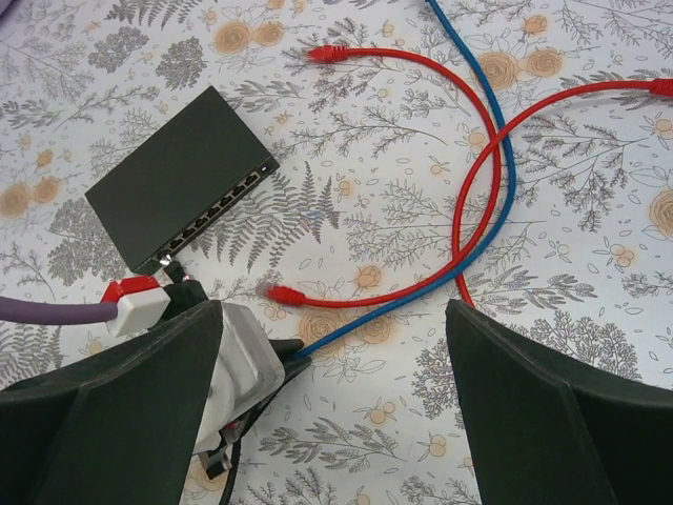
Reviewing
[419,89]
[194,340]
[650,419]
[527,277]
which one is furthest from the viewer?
[419,89]

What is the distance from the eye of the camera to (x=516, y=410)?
0.297ft

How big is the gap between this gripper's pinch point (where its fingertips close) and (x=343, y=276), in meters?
0.192

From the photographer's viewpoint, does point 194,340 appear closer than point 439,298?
Yes

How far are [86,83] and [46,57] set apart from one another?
77 mm

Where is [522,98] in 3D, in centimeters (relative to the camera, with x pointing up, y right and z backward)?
(13.3, 15.6, -34.4)

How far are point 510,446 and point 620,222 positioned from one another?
0.282 metres

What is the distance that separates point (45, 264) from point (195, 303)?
1.085ft

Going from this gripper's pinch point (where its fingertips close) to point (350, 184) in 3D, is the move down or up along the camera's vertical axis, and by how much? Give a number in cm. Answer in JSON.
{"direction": "up", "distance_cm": 8.2}

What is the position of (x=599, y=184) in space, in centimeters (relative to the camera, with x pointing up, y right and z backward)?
(5.6, 20.3, -31.5)

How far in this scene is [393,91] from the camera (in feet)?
1.218

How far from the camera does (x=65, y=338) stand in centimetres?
38.2

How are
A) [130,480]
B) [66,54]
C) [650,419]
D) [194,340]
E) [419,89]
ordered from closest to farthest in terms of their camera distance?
1. [650,419]
2. [130,480]
3. [194,340]
4. [419,89]
5. [66,54]

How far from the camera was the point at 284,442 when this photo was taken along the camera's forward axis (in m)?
0.320

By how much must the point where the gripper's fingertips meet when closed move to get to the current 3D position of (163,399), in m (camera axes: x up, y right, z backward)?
(-0.016, -0.041, 0.048)

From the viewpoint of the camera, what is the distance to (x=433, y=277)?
320mm

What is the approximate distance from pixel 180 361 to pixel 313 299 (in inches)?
9.10

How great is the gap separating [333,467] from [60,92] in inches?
19.10

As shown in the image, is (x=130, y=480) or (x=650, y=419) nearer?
(x=650, y=419)

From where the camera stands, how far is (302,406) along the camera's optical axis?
0.323 metres

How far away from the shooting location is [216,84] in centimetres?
41.4

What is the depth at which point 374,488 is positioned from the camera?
29.9cm

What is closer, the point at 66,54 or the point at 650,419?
the point at 650,419

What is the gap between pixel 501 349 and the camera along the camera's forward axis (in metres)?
0.100

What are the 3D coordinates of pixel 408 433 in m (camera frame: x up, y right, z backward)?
(-0.130, 0.053, -0.303)

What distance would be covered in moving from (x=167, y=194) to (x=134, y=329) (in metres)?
0.233

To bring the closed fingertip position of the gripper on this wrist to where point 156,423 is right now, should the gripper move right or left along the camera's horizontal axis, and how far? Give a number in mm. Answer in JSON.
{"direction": "left", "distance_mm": 41}
